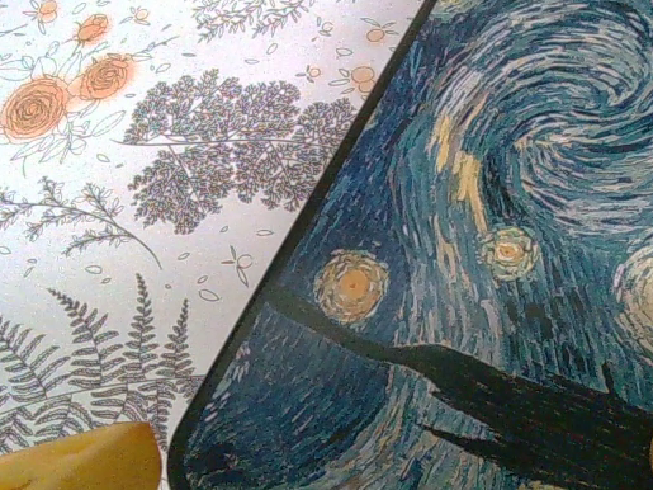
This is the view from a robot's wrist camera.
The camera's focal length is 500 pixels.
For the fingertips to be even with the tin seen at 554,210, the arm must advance 1.5 in.
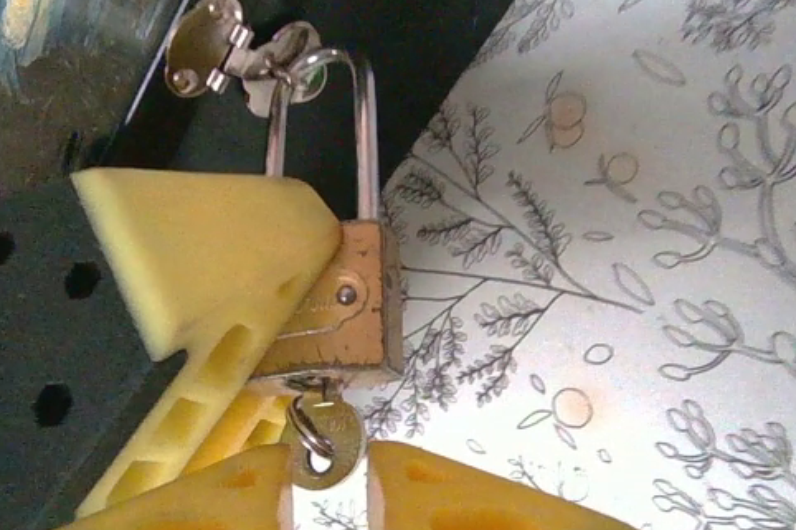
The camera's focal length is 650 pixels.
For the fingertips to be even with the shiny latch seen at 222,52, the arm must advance 2.4 in.
